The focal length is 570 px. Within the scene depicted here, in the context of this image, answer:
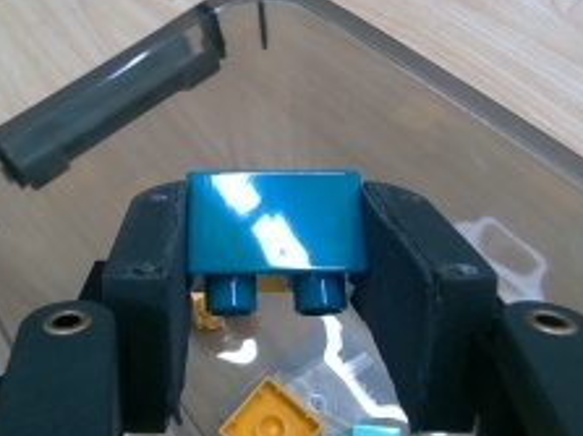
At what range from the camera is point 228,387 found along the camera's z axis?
265mm

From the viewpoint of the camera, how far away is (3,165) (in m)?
0.189

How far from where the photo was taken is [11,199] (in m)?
0.198

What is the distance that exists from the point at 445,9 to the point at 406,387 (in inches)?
14.22

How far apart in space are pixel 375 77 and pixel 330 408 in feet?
0.478

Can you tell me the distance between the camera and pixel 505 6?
390 millimetres

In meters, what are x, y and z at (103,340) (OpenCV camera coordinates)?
(-0.022, 0.014, 0.064)

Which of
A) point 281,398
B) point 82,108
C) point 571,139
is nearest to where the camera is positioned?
point 82,108

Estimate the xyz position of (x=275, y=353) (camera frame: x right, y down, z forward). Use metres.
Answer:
(-0.008, 0.064, 0.272)

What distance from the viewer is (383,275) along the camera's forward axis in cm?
9.3

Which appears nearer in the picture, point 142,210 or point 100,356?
point 100,356

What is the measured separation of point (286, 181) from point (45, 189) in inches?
5.39

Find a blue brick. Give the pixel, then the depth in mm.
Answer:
(273, 225), 102 mm

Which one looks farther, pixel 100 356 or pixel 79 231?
pixel 79 231

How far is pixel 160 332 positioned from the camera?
7.4 cm

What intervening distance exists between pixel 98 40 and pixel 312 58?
9.29 inches

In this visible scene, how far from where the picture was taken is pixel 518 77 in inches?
14.09

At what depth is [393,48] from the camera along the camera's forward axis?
0.197 metres
